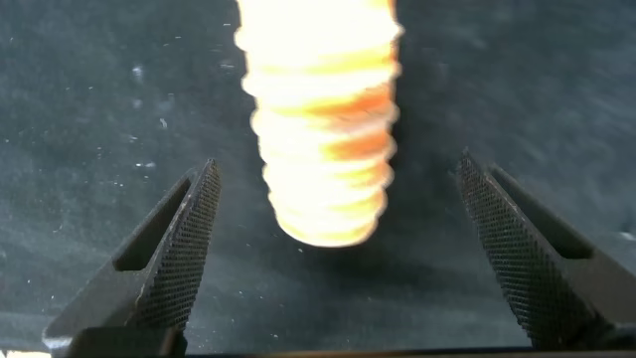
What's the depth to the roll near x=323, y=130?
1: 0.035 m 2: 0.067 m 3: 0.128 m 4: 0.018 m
3
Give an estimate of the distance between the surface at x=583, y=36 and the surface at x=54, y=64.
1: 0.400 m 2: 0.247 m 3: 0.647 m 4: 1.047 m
2
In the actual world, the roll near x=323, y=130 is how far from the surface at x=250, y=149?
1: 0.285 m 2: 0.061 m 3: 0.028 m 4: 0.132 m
2
